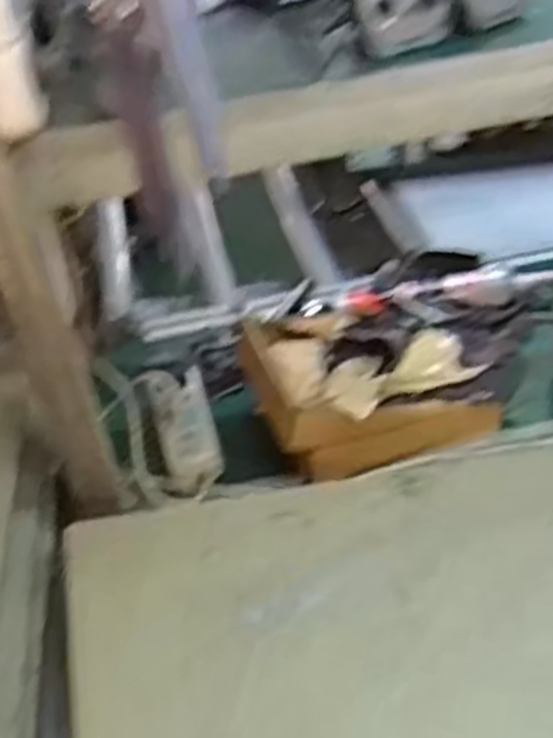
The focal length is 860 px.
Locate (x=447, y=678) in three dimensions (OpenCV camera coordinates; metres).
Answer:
(0.129, 0.234, 0.646)

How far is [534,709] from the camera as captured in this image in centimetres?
62.8

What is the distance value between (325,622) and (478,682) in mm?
124

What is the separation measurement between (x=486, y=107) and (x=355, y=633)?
16.79 inches

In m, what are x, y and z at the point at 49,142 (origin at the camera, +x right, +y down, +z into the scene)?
(-0.171, -0.170, 0.651)

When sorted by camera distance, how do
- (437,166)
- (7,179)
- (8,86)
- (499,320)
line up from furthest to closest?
(437,166), (499,320), (7,179), (8,86)

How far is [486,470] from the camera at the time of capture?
83.9 centimetres

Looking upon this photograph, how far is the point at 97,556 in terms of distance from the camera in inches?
29.47

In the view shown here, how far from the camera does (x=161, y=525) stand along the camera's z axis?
792mm

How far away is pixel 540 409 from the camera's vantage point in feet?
3.235

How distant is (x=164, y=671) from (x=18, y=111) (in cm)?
42.5

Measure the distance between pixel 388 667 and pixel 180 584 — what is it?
191 millimetres

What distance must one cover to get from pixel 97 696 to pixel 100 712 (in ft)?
0.048

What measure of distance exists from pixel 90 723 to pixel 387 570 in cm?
27.1

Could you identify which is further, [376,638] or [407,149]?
[407,149]

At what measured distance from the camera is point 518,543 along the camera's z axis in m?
0.759

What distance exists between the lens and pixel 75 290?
1.020 metres

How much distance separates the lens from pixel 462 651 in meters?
0.664

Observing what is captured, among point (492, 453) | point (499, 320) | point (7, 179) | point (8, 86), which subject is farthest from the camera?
point (499, 320)

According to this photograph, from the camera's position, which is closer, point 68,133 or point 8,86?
point 8,86

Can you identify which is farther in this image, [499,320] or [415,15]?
[499,320]

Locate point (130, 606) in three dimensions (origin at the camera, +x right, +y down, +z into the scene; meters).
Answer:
(-0.122, 0.198, 0.708)

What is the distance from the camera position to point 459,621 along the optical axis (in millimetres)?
688
